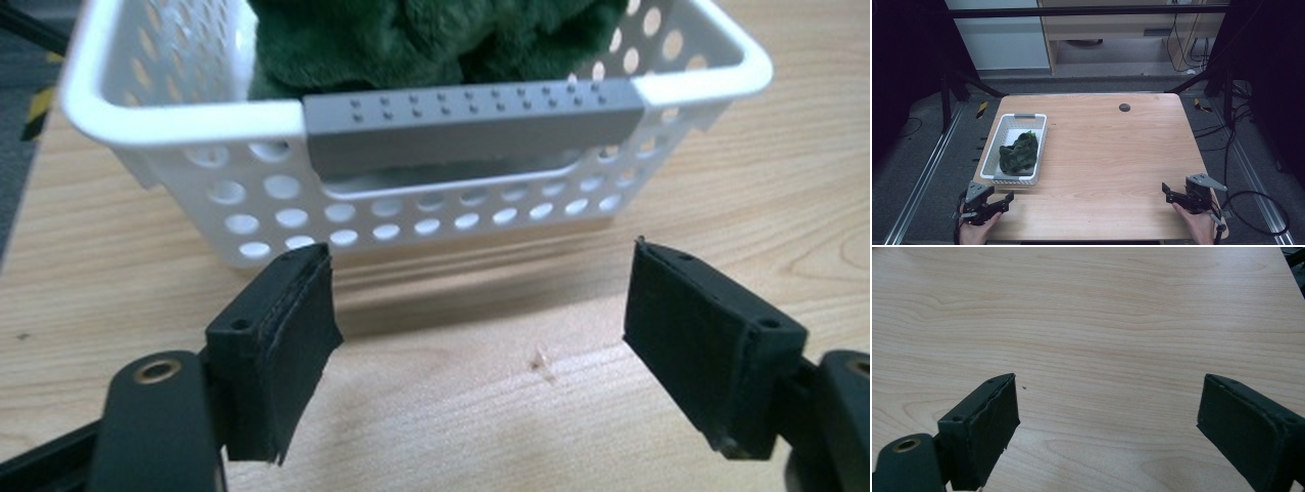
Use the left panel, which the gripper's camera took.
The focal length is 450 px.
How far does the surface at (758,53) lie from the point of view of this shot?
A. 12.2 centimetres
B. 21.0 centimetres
A. 12.2 centimetres

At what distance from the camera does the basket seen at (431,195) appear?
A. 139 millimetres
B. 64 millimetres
A. 139 millimetres

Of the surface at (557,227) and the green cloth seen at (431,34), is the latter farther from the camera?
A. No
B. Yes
A. No

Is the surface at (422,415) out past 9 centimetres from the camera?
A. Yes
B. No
A. Yes

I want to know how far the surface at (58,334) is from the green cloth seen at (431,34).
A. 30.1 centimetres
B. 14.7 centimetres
B. 14.7 centimetres

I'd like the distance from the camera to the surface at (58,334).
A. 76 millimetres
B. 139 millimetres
B. 139 millimetres

